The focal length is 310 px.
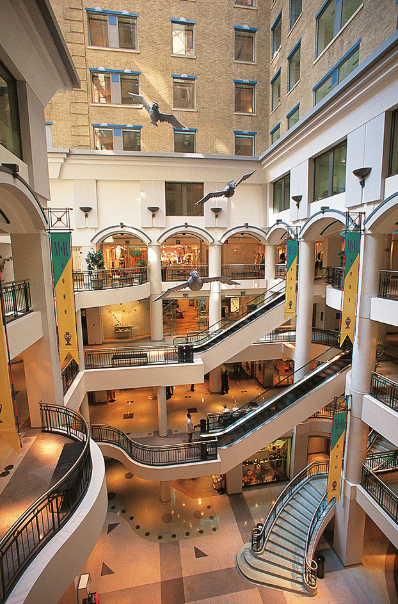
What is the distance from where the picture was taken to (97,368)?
12.8 meters

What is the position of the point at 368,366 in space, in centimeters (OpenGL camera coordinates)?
(499, -191, -921)

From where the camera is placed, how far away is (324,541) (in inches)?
439

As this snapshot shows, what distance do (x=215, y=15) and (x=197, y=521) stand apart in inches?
921

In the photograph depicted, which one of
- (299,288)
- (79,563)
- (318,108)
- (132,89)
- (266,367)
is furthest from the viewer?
(266,367)

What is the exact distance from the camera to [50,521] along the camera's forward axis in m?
5.08

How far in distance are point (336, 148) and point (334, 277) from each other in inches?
180

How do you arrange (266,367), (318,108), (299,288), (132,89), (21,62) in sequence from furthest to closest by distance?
(266,367) → (132,89) → (299,288) → (318,108) → (21,62)

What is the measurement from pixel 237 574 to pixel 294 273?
34.2 ft

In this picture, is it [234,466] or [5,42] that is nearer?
[5,42]

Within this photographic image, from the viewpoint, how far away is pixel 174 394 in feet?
59.1

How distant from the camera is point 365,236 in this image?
8.76 m

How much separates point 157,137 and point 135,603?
1867 cm

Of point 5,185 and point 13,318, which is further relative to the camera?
point 13,318

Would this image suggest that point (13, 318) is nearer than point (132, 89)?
Yes

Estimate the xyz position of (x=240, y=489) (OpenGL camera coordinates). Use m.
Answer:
(1.80, -8.04, -13.42)

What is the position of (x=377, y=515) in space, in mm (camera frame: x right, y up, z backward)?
(4967, -5926, -8680)

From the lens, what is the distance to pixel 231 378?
2089 centimetres

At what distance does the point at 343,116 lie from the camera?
9734 millimetres

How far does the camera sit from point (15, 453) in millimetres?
6691

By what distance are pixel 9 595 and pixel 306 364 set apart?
11115 mm

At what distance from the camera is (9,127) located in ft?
21.1

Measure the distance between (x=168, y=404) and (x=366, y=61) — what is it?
1573 centimetres
